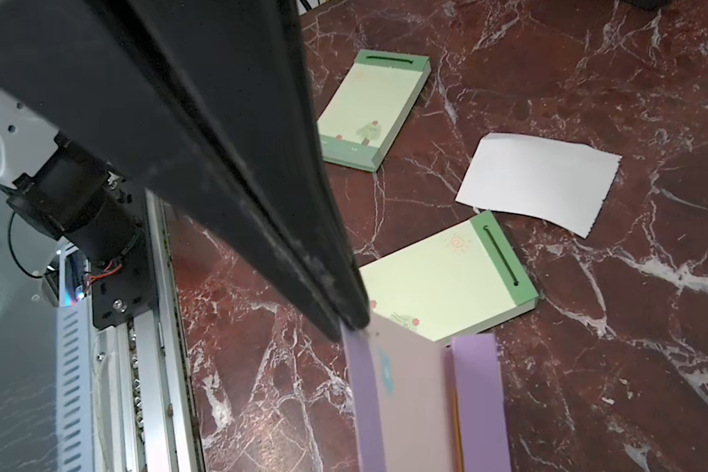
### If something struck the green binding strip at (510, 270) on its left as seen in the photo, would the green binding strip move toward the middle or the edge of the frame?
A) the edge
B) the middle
A)

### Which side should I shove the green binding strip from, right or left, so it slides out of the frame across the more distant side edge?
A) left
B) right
B)

